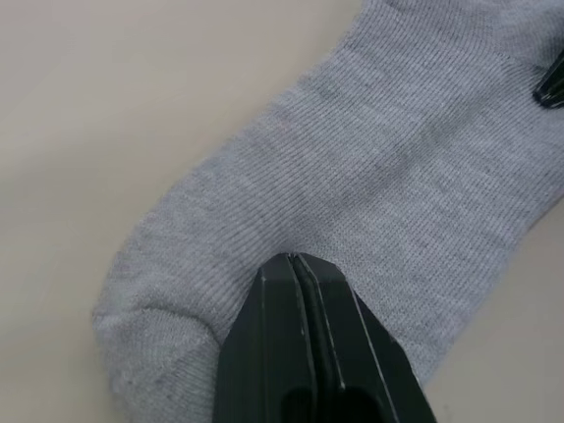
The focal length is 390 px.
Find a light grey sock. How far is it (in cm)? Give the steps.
Position in the image: (405, 166)
Edges: (253, 123), (456, 335)
Span in the image = sqrt((456 - 253)^2 + (335 - 123)^2) = 294 px
Real span ≈ 7.3 cm
Depth = focal length * real span / span in the image = 390 * 7.3 / 294 = 9.7 cm
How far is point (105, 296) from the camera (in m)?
0.086
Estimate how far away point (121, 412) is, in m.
0.083
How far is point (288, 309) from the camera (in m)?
0.068
